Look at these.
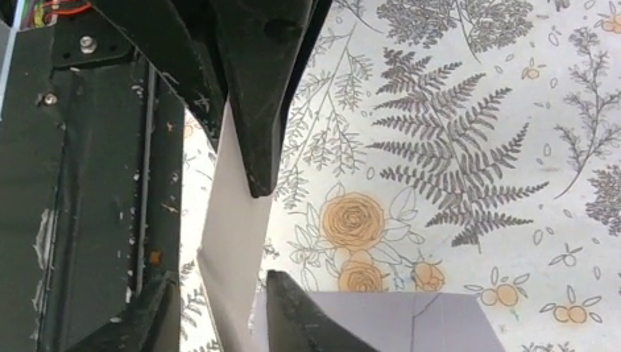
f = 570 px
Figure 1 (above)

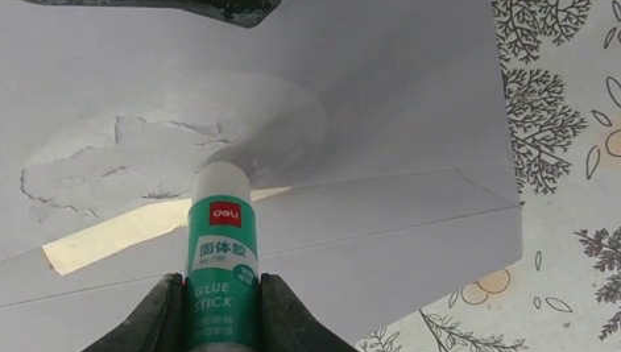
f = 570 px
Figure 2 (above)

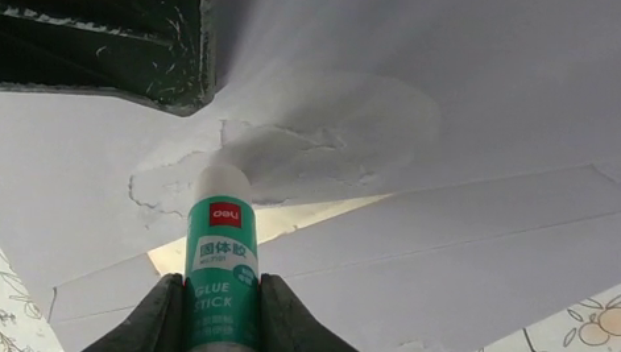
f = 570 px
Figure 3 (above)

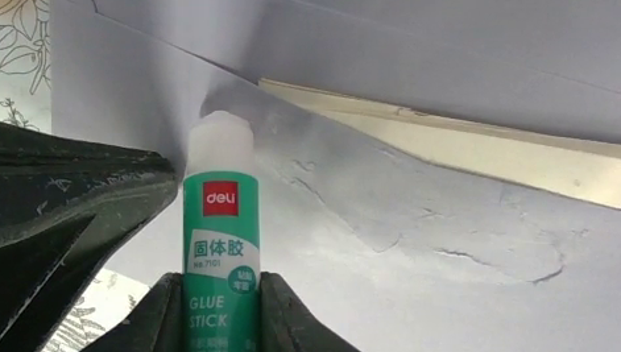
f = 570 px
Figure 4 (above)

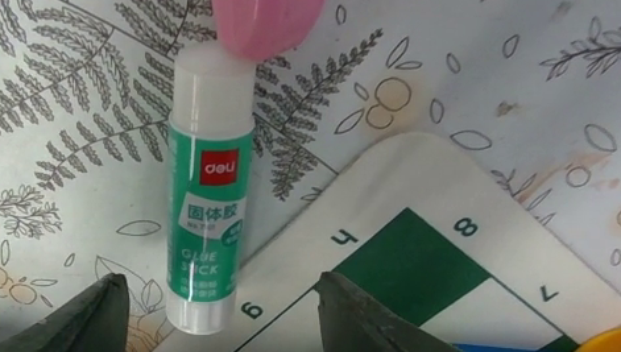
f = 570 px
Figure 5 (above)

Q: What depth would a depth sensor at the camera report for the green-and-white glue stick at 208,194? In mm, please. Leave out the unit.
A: 129
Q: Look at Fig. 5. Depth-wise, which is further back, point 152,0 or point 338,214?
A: point 338,214
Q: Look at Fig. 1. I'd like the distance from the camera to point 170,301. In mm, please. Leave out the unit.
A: 120
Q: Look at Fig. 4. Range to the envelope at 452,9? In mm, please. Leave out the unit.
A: 133
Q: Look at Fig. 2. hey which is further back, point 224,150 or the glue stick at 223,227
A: point 224,150
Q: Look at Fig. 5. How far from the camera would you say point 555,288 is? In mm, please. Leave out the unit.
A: 177
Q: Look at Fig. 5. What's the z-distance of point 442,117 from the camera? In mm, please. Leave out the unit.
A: 147
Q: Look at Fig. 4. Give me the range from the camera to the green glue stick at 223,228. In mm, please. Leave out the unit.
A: 134
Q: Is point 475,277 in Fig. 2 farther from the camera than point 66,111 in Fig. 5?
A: Yes
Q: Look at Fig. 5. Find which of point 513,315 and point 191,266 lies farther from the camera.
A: point 513,315
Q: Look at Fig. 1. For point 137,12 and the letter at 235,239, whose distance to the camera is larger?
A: letter at 235,239
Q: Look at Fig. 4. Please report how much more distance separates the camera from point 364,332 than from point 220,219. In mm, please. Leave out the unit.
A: 50
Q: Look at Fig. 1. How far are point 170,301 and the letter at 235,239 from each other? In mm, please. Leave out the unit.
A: 53
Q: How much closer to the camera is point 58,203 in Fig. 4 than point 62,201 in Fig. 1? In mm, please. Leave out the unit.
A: 280
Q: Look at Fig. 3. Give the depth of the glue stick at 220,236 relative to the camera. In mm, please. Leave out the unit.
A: 144
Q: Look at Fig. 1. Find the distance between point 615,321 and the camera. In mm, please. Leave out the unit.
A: 332
